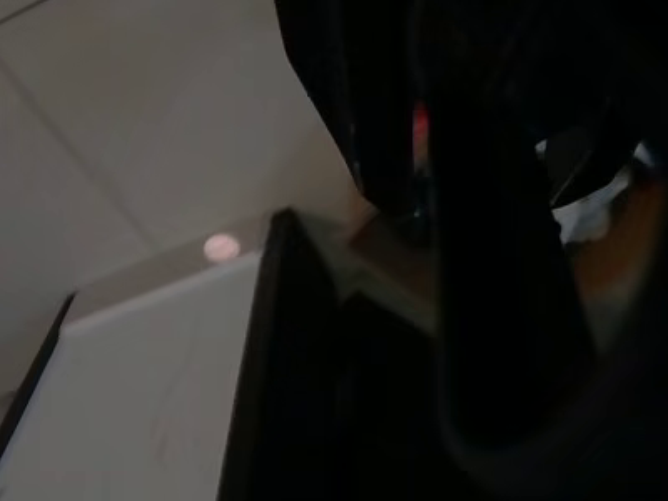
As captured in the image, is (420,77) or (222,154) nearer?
(420,77)

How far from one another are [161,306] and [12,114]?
10.92 inches

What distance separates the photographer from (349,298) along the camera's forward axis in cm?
92.5

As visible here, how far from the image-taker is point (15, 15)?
77.0cm

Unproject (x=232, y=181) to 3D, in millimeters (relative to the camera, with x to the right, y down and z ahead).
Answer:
(-123, -86, 862)

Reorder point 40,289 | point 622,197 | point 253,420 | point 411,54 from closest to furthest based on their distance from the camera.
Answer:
point 411,54
point 253,420
point 622,197
point 40,289

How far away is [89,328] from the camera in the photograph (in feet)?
2.92

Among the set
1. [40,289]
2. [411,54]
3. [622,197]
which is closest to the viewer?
[411,54]

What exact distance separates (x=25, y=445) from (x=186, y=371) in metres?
0.21

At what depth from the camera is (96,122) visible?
0.83 meters

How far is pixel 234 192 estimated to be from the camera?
87.0 cm

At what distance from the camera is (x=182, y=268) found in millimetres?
880

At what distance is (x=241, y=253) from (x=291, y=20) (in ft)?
2.57

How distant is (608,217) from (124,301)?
60.8 centimetres

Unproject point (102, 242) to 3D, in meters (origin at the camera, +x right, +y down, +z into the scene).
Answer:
(-0.300, -0.008, 0.918)

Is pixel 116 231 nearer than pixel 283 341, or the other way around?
pixel 283 341

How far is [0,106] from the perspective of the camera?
829 millimetres

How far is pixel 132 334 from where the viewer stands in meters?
0.84

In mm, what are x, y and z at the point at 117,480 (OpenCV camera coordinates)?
(-206, 221, 653)

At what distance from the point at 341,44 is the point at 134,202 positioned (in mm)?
859

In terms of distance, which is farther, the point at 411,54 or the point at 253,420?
the point at 253,420

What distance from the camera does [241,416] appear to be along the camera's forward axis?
0.62 metres
